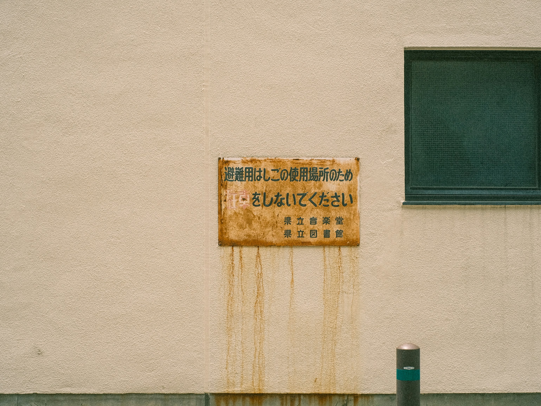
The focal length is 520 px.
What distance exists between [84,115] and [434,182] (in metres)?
3.32

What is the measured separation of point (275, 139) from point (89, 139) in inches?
67.3

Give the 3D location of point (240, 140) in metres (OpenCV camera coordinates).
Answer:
(-0.28, -0.58, 4.77)

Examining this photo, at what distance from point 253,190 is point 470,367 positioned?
255cm

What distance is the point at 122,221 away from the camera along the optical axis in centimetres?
482

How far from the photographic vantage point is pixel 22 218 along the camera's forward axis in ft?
16.0

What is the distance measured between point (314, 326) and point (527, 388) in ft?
6.61

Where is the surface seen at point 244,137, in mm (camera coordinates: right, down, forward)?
(-241, -602, 4770)

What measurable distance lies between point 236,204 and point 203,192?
0.33 metres

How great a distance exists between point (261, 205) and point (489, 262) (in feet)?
7.07

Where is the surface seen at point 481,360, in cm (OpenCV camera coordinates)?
(192, 144, 466)

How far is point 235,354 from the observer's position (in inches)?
188

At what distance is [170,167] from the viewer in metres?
4.81

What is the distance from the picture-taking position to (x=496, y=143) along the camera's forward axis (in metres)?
4.85

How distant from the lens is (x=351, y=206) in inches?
185

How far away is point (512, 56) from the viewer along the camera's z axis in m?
4.82

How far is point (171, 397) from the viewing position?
482 centimetres

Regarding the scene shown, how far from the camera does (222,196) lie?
4.75 meters
